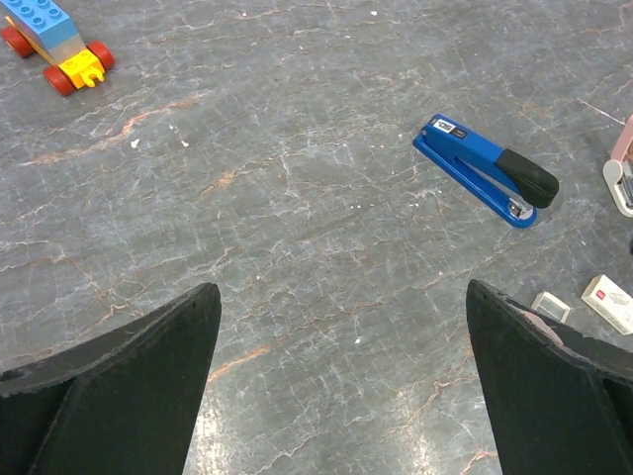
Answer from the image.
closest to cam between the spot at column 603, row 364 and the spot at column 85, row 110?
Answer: The spot at column 603, row 364.
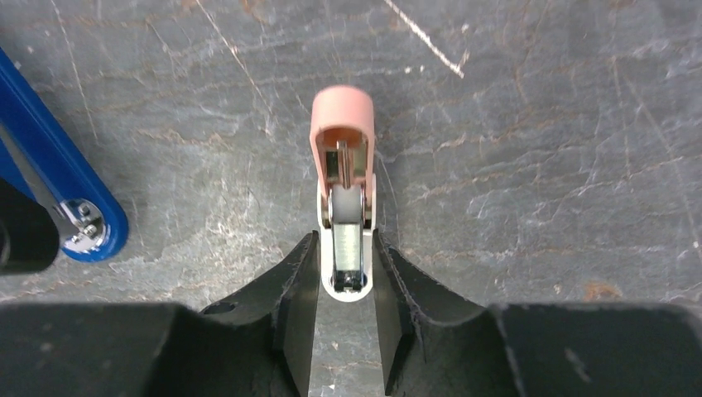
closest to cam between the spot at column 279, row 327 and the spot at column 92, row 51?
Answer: The spot at column 279, row 327.
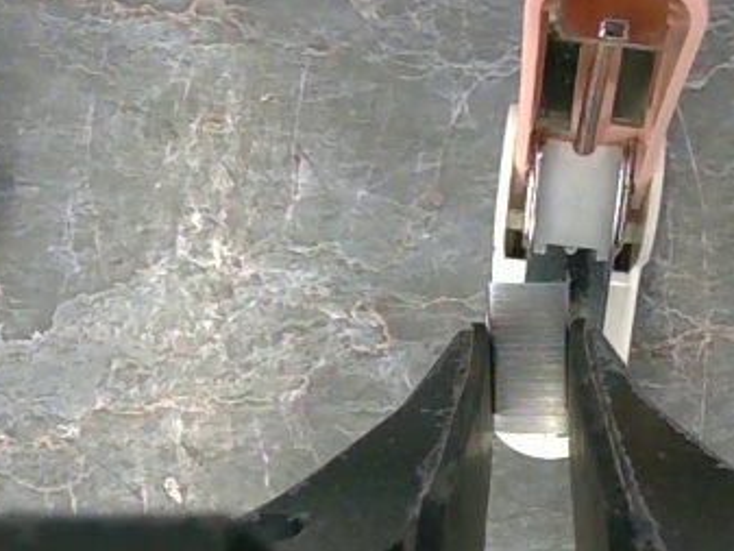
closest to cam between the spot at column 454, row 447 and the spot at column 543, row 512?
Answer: The spot at column 454, row 447.
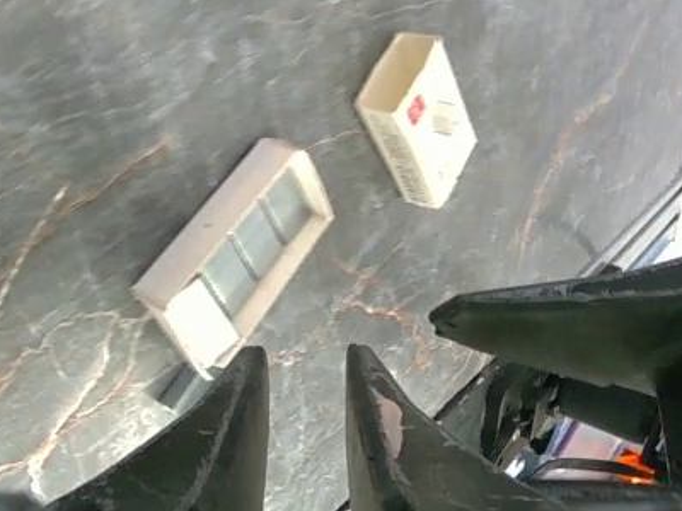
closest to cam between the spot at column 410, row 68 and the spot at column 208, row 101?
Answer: The spot at column 208, row 101.
